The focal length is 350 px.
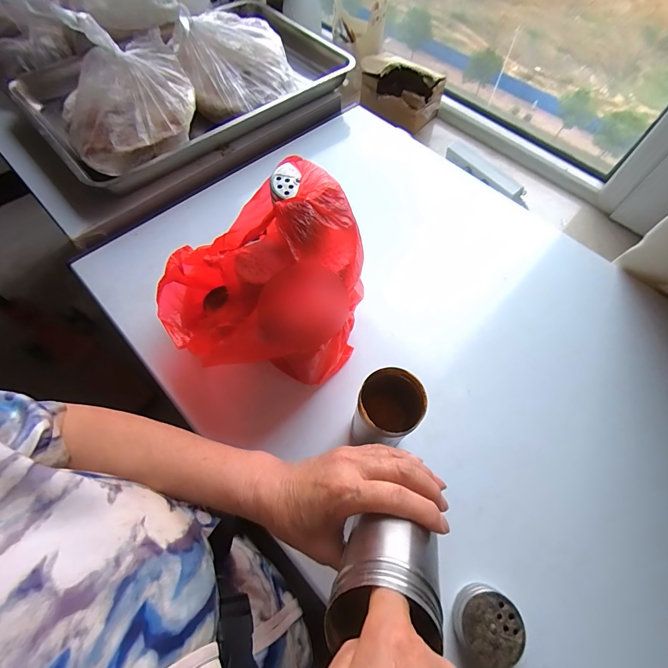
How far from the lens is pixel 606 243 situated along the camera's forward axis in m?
0.740

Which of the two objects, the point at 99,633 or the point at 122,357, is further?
the point at 122,357

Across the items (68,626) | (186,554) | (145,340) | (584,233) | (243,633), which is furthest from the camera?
(584,233)

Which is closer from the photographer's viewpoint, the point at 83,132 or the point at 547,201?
the point at 83,132

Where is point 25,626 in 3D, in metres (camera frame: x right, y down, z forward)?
(-0.142, 0.134, 0.162)

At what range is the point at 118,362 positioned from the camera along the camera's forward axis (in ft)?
4.821

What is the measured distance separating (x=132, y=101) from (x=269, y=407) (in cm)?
55.0

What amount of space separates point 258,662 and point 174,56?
0.834m

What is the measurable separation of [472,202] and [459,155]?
6.88 inches

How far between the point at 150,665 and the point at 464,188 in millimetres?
737

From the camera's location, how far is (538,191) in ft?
2.629

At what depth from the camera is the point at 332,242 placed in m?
0.348

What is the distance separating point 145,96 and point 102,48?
0.248ft

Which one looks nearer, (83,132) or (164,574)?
(164,574)

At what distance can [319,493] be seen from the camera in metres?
0.254

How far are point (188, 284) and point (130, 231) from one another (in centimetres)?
18.7

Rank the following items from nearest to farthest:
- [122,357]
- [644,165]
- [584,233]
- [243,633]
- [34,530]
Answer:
[34,530] → [243,633] → [644,165] → [584,233] → [122,357]

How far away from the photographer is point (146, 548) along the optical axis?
0.688ft

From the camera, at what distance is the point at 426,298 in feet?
2.329

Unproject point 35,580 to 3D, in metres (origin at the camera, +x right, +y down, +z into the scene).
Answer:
(-0.147, 0.121, 0.174)

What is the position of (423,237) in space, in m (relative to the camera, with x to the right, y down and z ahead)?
(0.185, -0.200, 0.720)

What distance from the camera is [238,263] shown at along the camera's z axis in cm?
37.7

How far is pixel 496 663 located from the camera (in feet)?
1.085
